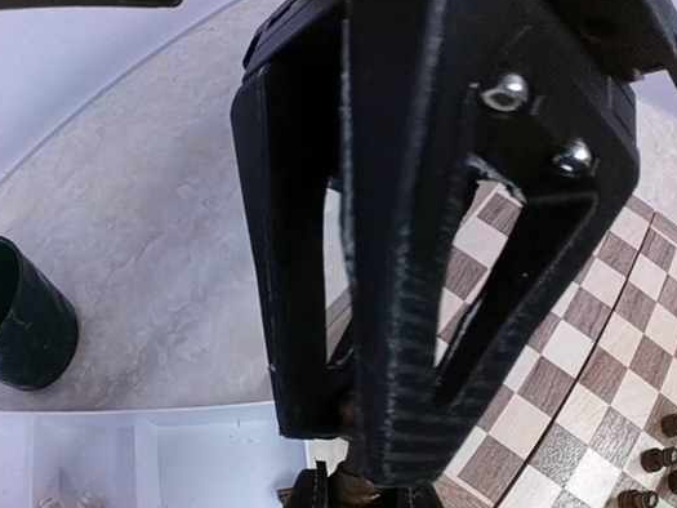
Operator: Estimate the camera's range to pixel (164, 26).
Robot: 0.512 m or so.
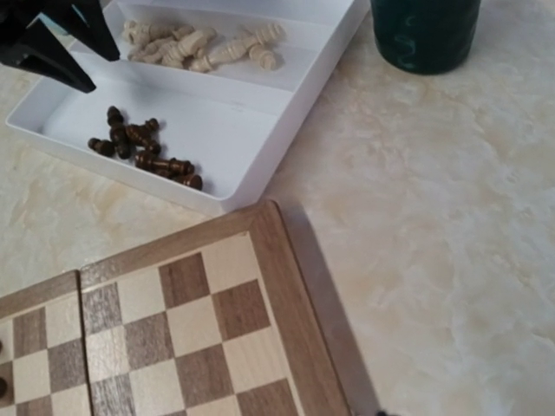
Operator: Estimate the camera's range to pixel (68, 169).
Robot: 0.379 m or so.
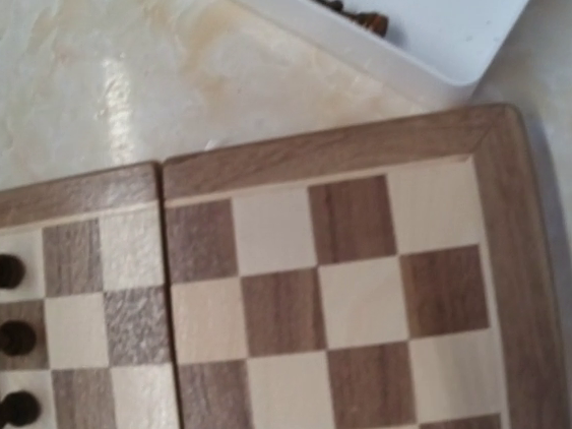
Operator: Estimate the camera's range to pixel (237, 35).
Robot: 0.240 m or so.
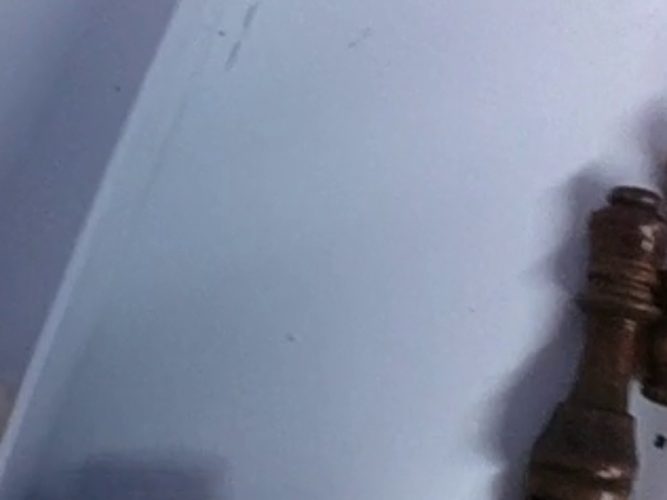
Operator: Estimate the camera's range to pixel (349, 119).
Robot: 0.110 m or so.
